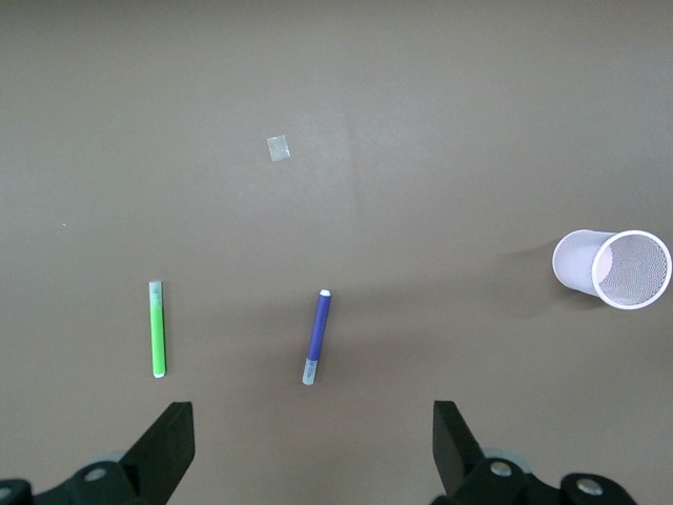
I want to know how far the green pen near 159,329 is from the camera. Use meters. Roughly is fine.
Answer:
Roughly 0.54 metres.
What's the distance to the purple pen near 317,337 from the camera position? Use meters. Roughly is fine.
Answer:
0.54 metres, roughly.
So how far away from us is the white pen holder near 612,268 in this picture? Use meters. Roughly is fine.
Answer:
Roughly 0.51 metres.
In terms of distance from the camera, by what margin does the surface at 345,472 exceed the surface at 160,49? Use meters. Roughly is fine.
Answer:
Just about 0.07 metres.
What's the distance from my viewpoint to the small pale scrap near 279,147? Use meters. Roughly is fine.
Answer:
Close to 0.51 metres.
